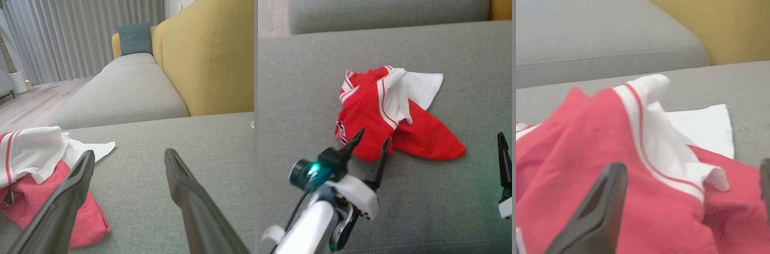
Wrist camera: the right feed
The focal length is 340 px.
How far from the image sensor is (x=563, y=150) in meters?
0.171

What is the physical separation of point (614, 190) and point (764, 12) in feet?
2.072

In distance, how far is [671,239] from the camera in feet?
0.520

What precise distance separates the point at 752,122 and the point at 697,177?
170 millimetres

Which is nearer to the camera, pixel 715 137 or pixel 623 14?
pixel 715 137

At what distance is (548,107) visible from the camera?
14.31 inches

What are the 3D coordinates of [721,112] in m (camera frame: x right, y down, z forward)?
(0.082, -0.015, 0.347)

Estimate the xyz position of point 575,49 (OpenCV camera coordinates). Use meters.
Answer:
(-0.111, -0.130, 0.591)

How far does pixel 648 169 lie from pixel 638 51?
0.462 meters

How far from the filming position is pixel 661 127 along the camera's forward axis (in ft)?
0.752

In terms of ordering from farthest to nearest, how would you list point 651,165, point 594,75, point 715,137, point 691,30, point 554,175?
point 691,30
point 594,75
point 715,137
point 651,165
point 554,175

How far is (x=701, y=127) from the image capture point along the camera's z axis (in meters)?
0.325

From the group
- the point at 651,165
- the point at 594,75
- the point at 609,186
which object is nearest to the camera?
the point at 609,186

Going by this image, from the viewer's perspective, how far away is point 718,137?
1.024 feet

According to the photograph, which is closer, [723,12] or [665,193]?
[665,193]

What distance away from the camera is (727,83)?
434mm

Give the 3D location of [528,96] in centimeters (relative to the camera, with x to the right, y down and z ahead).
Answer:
(-12.4, -3.3, 39.2)

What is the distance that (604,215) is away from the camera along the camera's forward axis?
0.084m

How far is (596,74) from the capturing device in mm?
592

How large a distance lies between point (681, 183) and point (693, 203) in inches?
0.68

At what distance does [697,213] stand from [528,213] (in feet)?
0.264

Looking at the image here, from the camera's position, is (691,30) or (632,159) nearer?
(632,159)

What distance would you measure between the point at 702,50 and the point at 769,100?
0.348 m
